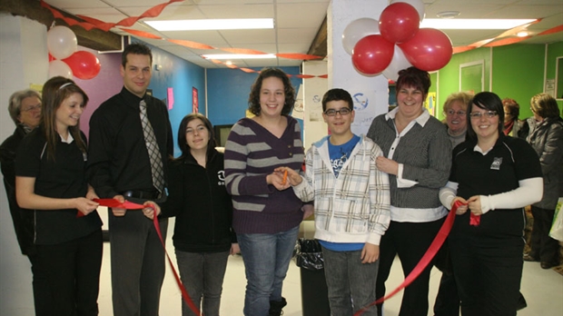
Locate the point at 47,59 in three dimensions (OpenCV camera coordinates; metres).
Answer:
(-2.05, -0.87, 3.64)

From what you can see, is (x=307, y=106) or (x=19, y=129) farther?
(x=307, y=106)

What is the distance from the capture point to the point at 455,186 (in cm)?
224

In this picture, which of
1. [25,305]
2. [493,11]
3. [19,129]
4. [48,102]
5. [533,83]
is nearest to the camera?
[48,102]

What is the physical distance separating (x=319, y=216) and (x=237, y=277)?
7.26ft

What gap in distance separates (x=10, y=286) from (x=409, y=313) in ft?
9.59

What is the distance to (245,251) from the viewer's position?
222 centimetres

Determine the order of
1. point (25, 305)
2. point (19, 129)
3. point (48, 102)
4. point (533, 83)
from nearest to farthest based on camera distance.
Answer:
point (48, 102) < point (19, 129) < point (25, 305) < point (533, 83)

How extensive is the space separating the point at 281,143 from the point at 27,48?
2.53 metres

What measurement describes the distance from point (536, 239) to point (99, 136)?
175 inches

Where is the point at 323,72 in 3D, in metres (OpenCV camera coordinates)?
(0.90, -1.83, 8.81)

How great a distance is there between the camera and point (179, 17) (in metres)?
5.02

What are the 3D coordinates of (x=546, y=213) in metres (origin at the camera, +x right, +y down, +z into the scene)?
(2.71, 0.57, 4.24)

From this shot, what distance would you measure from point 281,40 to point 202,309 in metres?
5.40

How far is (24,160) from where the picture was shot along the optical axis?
2086mm

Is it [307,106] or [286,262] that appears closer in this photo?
[286,262]

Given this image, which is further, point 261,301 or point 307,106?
point 307,106

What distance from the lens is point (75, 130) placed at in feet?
7.43

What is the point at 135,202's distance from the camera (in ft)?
7.22

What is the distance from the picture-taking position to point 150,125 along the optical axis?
2.31m

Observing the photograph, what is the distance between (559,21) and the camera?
5.71m

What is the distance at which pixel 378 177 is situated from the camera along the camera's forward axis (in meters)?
2.12

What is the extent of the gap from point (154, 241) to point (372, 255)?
1222 millimetres
